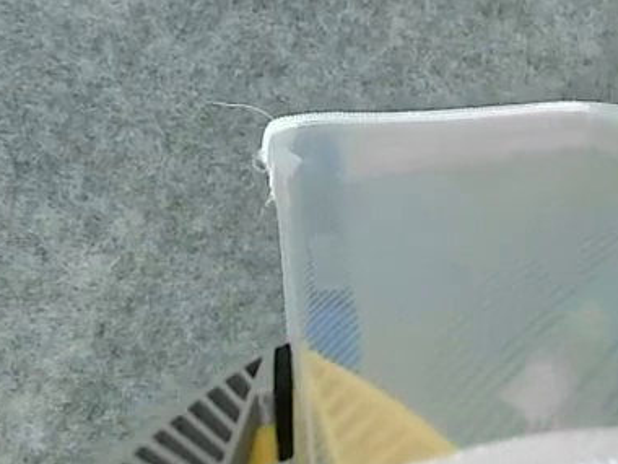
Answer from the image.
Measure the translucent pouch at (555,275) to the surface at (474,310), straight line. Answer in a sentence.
The vector from the translucent pouch at (555,275) to the surface at (474,310) has a length of 2.6cm.
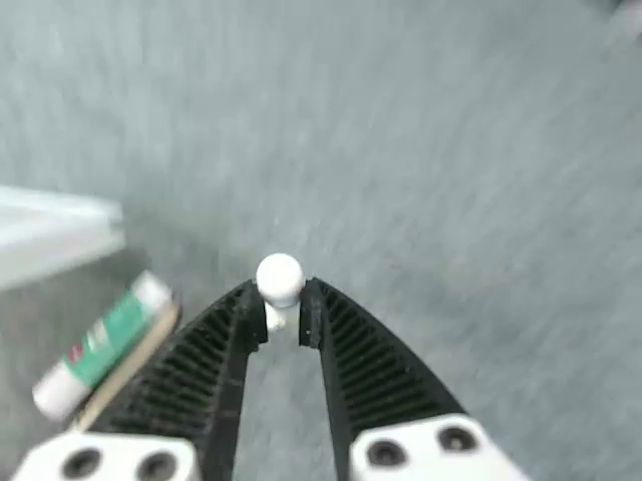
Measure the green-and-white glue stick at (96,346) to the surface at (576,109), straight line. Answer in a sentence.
The vector from the green-and-white glue stick at (96,346) to the surface at (576,109) has a length of 32.5cm.
